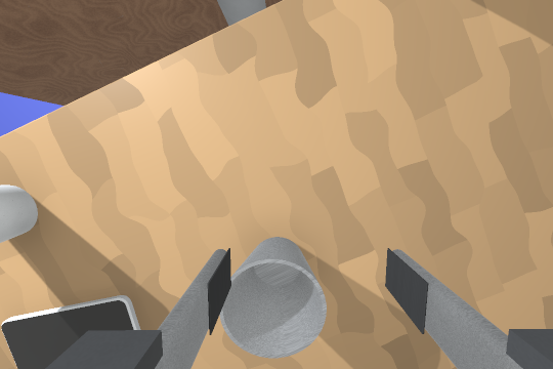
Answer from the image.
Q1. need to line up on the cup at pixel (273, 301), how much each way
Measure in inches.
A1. Left by 1.0in, down by 3.4in.

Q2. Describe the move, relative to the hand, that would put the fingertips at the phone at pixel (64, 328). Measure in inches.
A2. Left by 10.3in, down by 5.2in, forward by 4.8in.

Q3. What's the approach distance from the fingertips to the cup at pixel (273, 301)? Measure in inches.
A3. About 3.9in.

